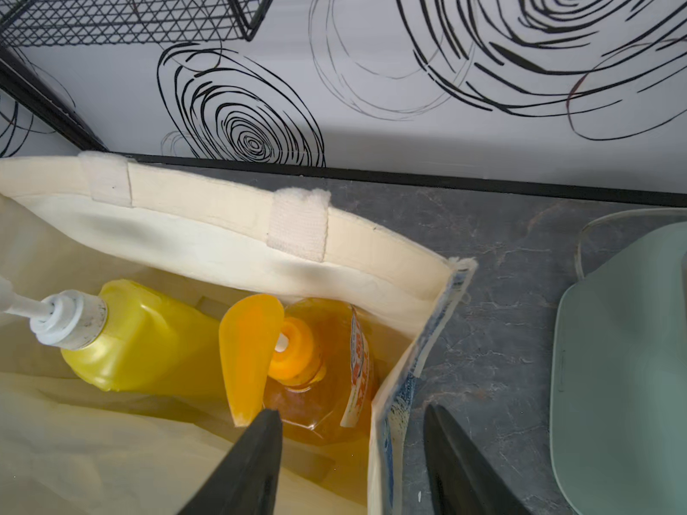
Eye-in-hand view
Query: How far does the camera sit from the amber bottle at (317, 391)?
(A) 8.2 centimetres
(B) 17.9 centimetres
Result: B
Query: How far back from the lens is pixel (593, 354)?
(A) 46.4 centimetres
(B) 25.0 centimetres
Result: B
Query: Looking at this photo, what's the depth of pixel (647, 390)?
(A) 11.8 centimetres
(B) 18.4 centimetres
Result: B
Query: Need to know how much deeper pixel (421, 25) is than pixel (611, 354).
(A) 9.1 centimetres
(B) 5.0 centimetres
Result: A
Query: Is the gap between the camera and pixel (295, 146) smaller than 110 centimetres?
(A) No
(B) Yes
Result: B
